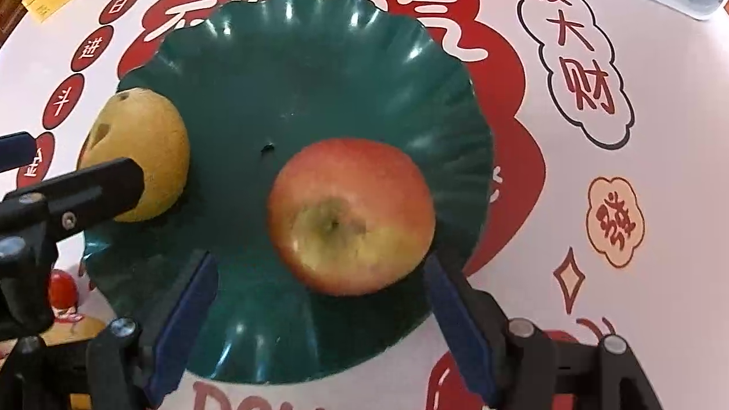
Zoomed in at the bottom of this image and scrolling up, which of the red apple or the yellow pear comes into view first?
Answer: the red apple
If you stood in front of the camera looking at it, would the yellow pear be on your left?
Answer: no
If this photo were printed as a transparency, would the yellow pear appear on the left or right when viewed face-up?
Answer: left
